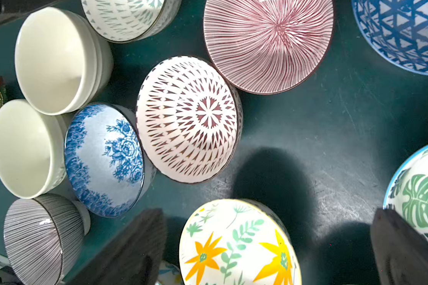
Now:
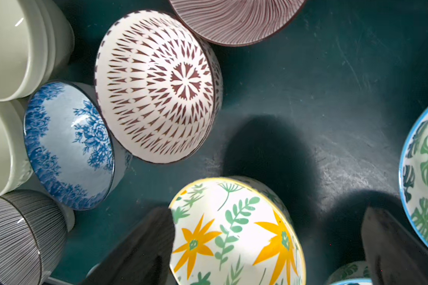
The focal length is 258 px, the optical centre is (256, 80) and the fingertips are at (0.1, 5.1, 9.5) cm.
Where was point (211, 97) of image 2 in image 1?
[232, 129]
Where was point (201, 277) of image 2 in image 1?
out of view
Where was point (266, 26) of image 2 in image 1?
[283, 78]
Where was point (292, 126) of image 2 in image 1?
[297, 160]
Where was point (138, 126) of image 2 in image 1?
[166, 148]
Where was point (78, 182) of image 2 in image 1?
[104, 192]
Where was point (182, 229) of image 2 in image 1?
[195, 242]
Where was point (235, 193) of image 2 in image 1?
[243, 214]
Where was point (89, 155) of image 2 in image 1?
[115, 167]
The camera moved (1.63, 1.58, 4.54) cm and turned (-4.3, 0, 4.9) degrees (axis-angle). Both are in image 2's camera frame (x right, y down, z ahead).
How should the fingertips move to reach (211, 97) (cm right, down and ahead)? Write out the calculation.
Same point in image 1: (232, 129)
Lens distortion: small
Without the rotation = (232, 129) rotated by (4.3, 0, -4.9) degrees = (236, 111)
Shift in x = 236 - 211 = 25 px
Pixels from centre = 236 - 256 = -20 px
Depth = (focal length * move right - pixels from centre * move ahead) / shift = (258 * 1.63 - (-20) * 4.54) / 25 = (420.54 - (-90.8)) / 25 = 511.34 / 25 = 20.5 cm
Right of the camera ≈ -3.6 cm
Down from the camera ≈ 1.2 cm
Offset = (right, down, depth) - fingertips = (-3.6, 1.2, 20.5) - (0.1, 5.1, 9.5) = (-3.7, -3.9, 11.0) cm
If I closed now, would that point be between the fingertips? no
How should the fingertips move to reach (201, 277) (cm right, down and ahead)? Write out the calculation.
Same point in image 1: out of view, so can't triangulate
Depth by eye ≈ 23.1 cm
Right of the camera ≈ -5.0 cm
Down from the camera ≈ 16.6 cm
Offset = (right, down, depth) - fingertips = (-5.0, 16.6, 23.1) - (0.1, 5.1, 9.5) = (-5.1, 11.5, 13.6) cm
If I closed now, would that point be between the fingertips? no
